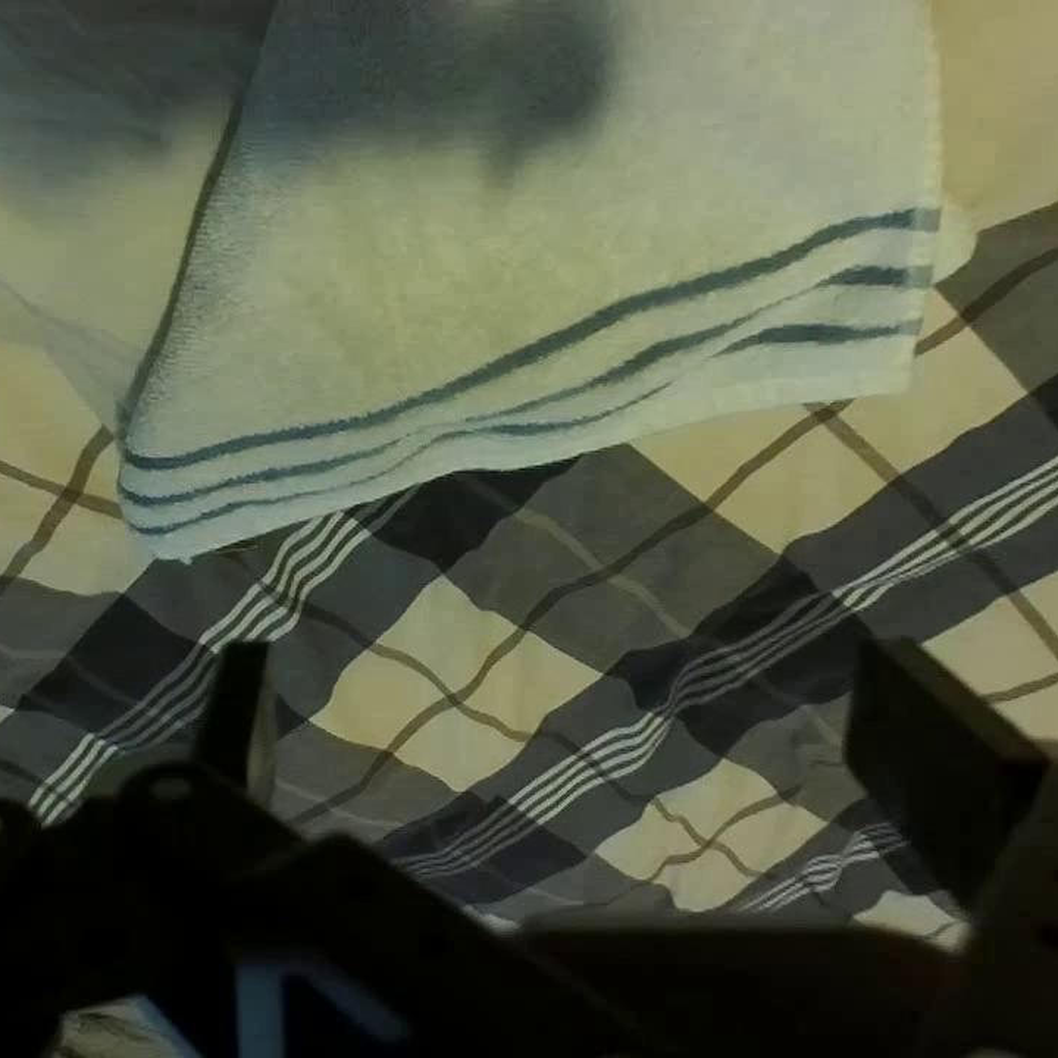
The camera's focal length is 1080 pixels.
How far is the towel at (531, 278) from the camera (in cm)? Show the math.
Actual size ≈ 27.0 cm
Edge pixels: (180, 278), (929, 278)
Size in pixels = 929 - 180 = 749 px
Distance from the camera = focal length · actual size / size in pixels = 1080 · 27.0 / 749 = 38.9 cm
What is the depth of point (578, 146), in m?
0.365
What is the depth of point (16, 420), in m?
0.549
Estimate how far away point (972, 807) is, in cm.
13.0
